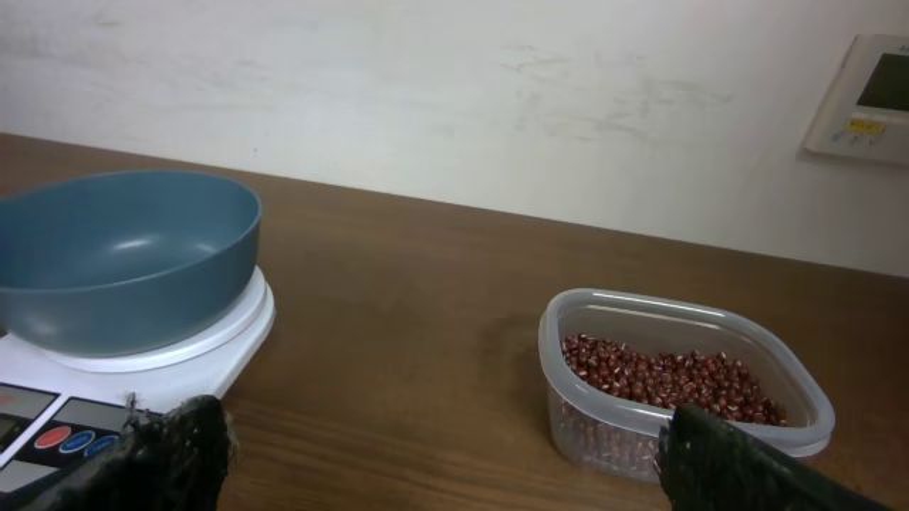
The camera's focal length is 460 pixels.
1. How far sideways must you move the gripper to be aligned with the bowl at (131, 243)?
Left: 25.2 cm.
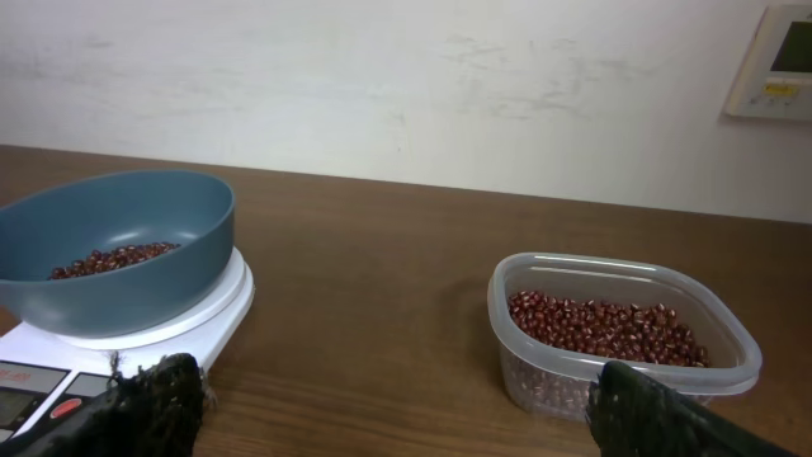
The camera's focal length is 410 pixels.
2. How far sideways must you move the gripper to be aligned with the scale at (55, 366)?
Left: 23.6 cm.
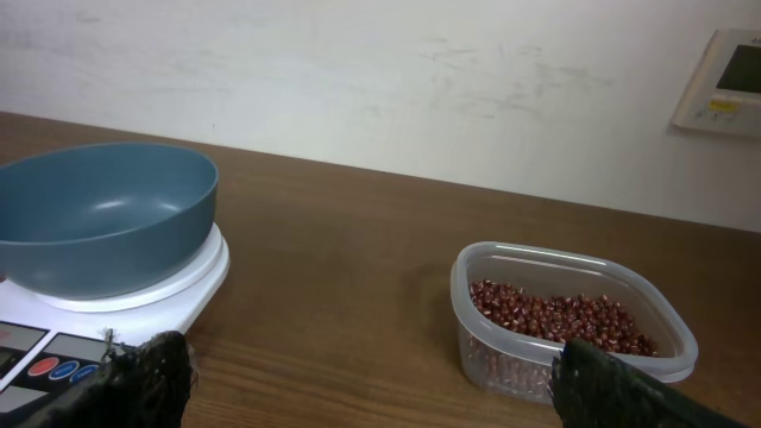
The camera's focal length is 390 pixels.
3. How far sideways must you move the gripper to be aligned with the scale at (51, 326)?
Left: 23.1 cm.
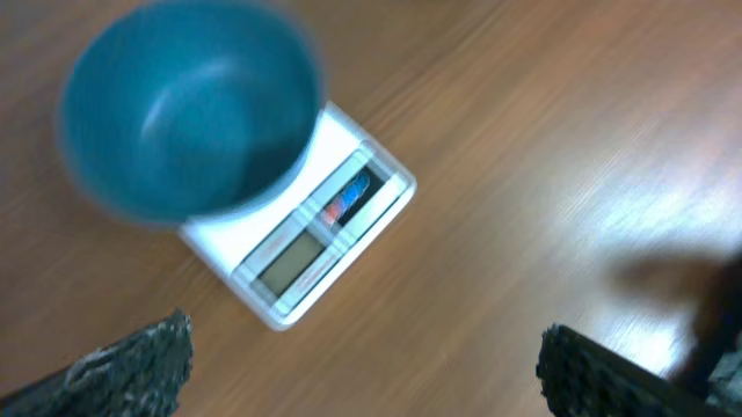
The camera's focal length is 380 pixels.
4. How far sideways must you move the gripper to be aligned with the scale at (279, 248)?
Left: 7.2 cm.
